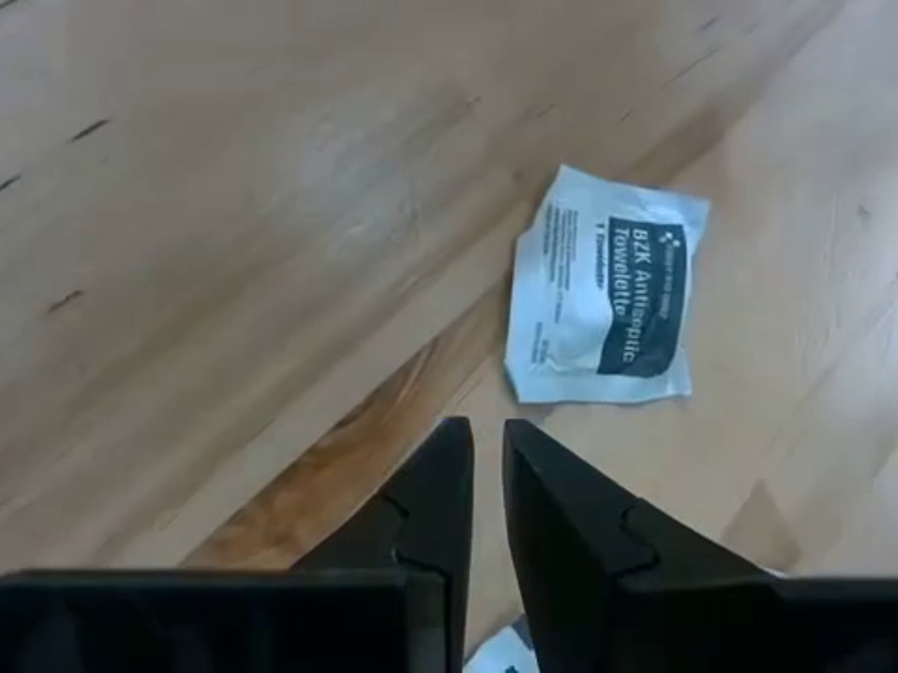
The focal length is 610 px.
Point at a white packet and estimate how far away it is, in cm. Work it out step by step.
Location: (608, 242)
Edges: (596, 400), (616, 184)
Span in the image = sqrt((616 - 596)^2 + (400 - 184)^2) = 217 px
True span: about 5.0 cm
Depth = focal length * true span / span in the image = 610 * 5.0 / 217 = 14.1 cm
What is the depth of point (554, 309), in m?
0.131
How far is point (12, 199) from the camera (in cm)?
9.0
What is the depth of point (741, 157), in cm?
15.8
